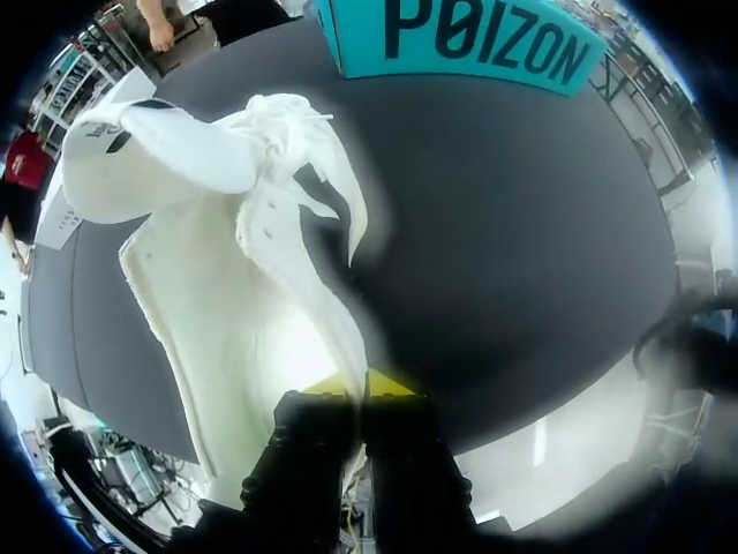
[request] From pixel (453, 397), how far is pixel (495, 435)?
(A) 0.06 m
(B) 0.01 m
(C) 0.03 m
[reply] (A) 0.06 m
[request] What distance separates pixel (386, 313) from the camera?
(A) 0.18 m
(B) 0.33 m
[reply] (A) 0.18 m
[request] Pixel (428, 312): less than 0.09 m from camera?
(A) Yes
(B) No
[reply] (B) No
